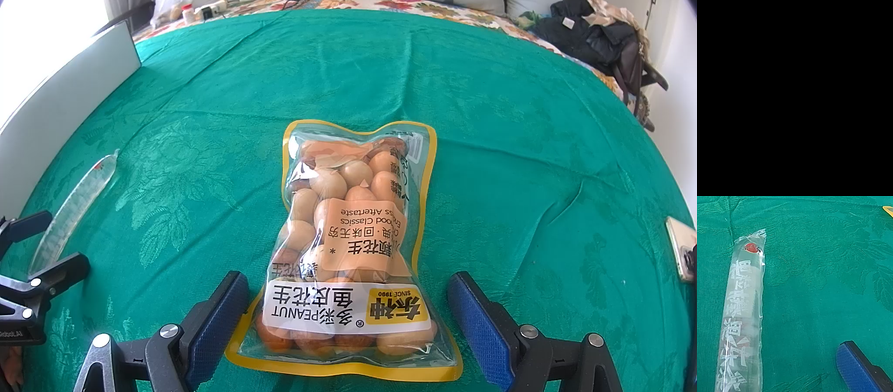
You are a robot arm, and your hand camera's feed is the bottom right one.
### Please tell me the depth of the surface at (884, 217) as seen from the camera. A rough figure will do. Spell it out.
Twenty-two centimetres

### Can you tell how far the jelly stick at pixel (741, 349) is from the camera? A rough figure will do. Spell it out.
Nine centimetres

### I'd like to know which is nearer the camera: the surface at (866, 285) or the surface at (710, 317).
The surface at (710, 317)

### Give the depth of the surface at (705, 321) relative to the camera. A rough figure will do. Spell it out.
Twelve centimetres

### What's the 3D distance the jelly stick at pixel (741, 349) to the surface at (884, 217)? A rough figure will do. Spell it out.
Twenty-one centimetres

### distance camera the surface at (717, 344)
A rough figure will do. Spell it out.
Eleven centimetres

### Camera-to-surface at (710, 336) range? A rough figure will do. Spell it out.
Eleven centimetres

